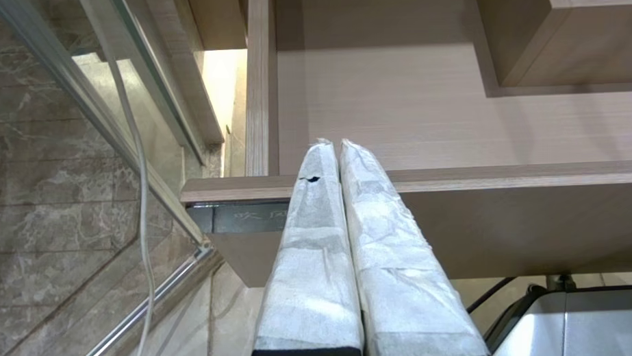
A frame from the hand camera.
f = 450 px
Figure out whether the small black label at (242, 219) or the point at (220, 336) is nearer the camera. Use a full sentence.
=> Of the small black label at (242, 219) and the point at (220, 336), the one nearer the lens is the small black label at (242, 219).
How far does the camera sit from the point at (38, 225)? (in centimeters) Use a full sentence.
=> The camera is separated from the point at (38, 225) by 60.6 cm.
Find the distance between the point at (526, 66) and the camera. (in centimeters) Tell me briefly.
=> The depth of the point at (526, 66) is 44.4 cm.
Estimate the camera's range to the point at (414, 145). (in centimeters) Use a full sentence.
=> Relative to the camera, the point at (414, 145) sits at a depth of 43.9 cm.
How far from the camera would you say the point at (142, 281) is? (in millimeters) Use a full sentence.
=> Seen from the camera, the point at (142, 281) lies at a depth of 577 mm.
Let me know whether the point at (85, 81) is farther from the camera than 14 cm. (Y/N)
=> Y.
